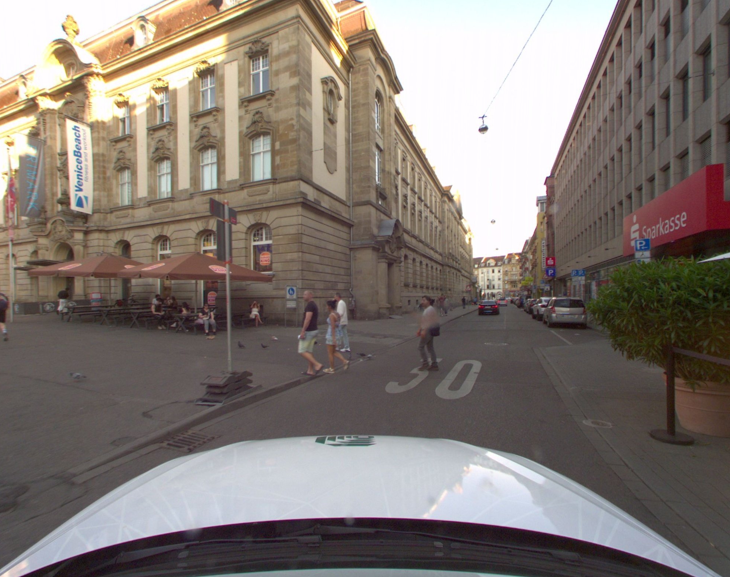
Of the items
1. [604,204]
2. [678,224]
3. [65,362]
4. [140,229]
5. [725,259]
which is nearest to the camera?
[725,259]

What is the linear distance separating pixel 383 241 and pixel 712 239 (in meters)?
15.6

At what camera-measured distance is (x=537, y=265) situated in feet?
255

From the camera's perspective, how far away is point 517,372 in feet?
24.9

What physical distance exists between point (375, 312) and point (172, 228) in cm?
1361

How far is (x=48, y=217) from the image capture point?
25.7 m

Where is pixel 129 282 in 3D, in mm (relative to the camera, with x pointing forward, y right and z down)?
(24337, -16801, -419)

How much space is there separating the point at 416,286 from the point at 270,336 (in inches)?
1017

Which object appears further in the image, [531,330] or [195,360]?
[531,330]

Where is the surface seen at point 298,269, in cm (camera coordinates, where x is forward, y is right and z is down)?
(1829, -352, -97)

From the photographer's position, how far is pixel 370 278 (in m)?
23.6

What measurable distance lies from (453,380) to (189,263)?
12147 millimetres

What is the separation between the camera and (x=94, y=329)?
14107 millimetres

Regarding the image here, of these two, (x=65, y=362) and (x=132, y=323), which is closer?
(x=65, y=362)

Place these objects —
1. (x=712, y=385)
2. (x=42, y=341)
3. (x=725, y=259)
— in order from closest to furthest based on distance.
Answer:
(x=725, y=259) < (x=712, y=385) < (x=42, y=341)

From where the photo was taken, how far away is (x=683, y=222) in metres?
13.5

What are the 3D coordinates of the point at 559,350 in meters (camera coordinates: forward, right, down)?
(10.57, 5.45, 1.73)

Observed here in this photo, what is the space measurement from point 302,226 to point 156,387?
44.2 feet

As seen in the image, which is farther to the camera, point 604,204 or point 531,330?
point 604,204

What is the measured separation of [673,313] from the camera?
4030 mm

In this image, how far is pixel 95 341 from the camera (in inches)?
440

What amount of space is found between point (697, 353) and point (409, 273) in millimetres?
31877

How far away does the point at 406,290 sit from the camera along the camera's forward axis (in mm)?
34599
